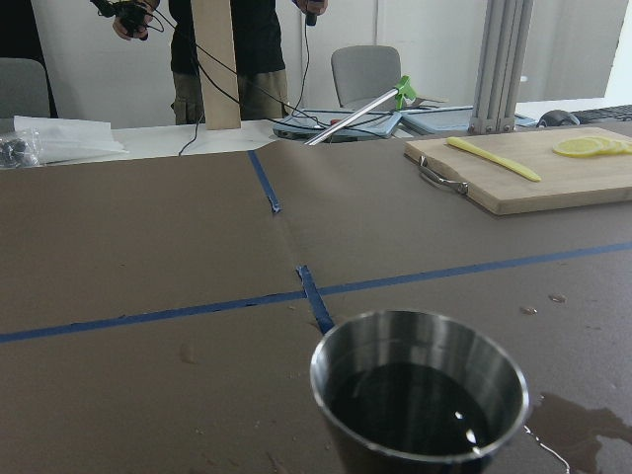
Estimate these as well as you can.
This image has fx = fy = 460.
* **proximity winner the surface at (363, 124) vs the surface at (473, 360):** surface at (473, 360)
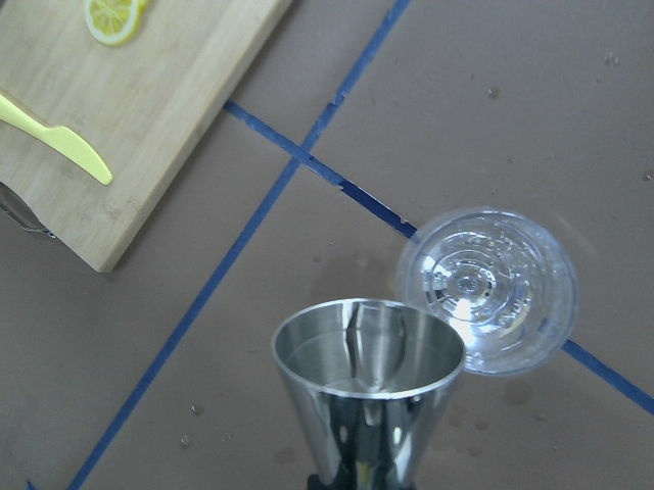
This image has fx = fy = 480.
* **proximity winner the surface at (454, 374) vs the surface at (101, 319):** surface at (454, 374)
